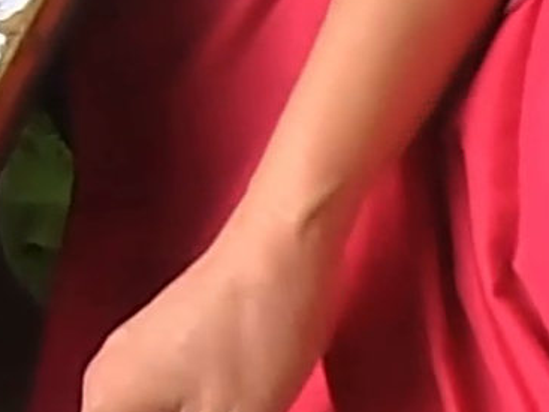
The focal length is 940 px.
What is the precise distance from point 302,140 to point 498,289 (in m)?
0.083

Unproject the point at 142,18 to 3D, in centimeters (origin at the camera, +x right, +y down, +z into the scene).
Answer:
(-7.3, -10.4, 52.0)

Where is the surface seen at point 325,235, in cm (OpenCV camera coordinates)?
(1.7, 1.0, 31.4)

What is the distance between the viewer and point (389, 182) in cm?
35.3

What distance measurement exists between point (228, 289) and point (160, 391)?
3.8cm

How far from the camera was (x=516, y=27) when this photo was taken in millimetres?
332

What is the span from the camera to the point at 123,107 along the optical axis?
0.518 metres

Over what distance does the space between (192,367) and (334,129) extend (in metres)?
0.091

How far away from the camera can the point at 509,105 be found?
1.067 ft

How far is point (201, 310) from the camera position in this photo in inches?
12.30

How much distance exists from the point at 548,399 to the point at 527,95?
0.333 feet

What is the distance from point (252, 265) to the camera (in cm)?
31.3

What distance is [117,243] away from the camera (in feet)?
1.606

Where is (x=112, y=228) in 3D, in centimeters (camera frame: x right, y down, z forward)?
(-8.4, 1.1, 49.5)

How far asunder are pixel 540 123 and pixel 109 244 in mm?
256

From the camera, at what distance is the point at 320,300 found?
0.317 m

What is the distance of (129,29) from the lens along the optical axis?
1.716 feet
